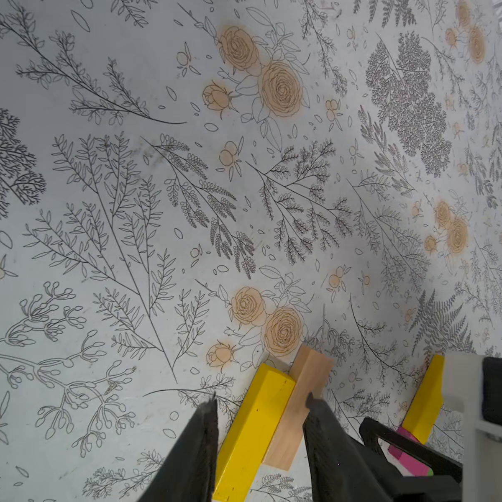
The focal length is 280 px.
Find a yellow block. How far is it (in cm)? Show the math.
Pixel: (246, 443)
Opposite edges: (230, 428), (268, 444)
Apparent size = sqrt((268 - 230)^2 + (444 - 428)^2) = 41 px
Real size ≈ 3.3 cm
Distance = focal length * real size / apparent size = 280 * 3.3 / 41 = 22.5 cm
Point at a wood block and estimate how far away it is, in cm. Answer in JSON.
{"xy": [310, 368], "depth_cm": 23.4}
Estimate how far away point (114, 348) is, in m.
0.177
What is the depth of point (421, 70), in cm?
30.1
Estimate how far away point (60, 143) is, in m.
0.158
